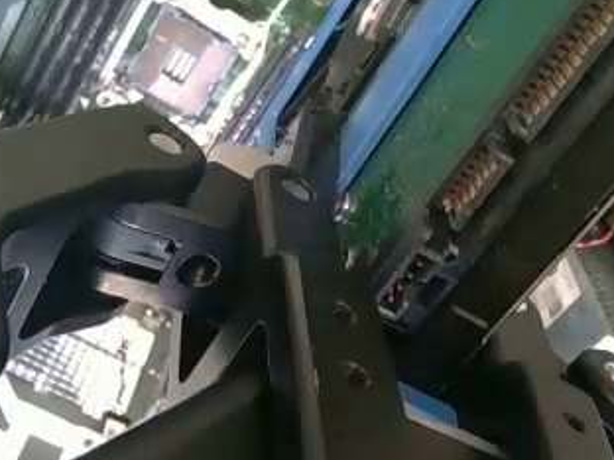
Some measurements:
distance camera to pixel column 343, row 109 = 0.15 meters
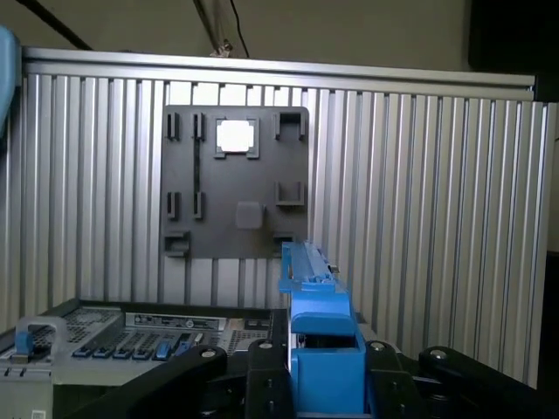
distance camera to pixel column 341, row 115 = 0.51 meters
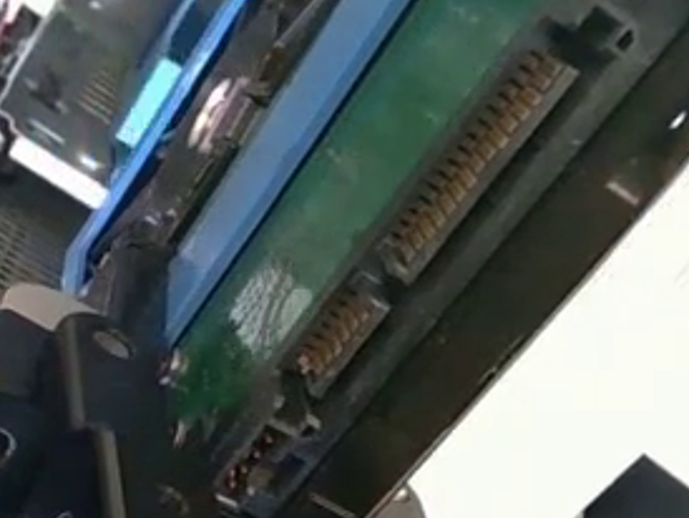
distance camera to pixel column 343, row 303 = 0.11 meters
